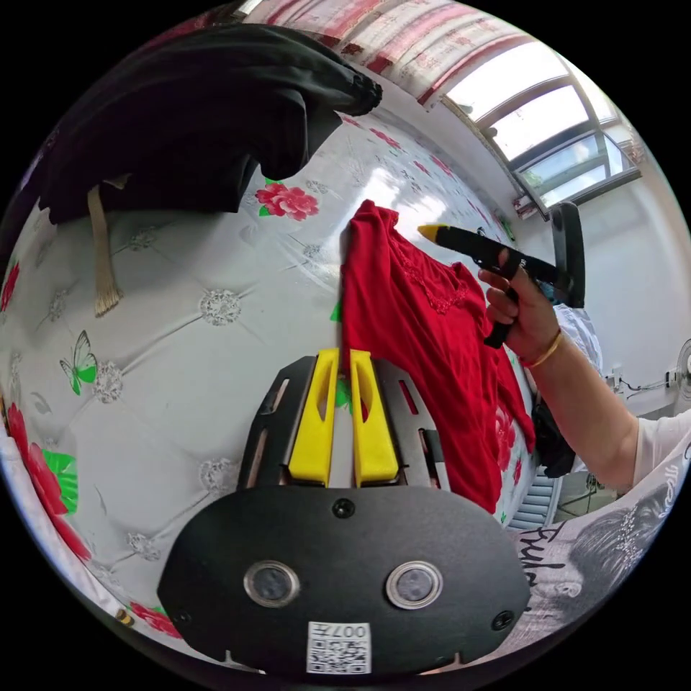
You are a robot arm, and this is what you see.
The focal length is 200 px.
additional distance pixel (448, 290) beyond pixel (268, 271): 168 millimeters
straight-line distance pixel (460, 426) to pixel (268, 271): 335 millimeters
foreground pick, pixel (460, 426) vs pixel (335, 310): pixel (335, 310)
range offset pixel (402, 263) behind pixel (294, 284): 96 millimeters
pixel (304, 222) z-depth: 233 millimeters
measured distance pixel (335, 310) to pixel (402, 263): 160 millimeters
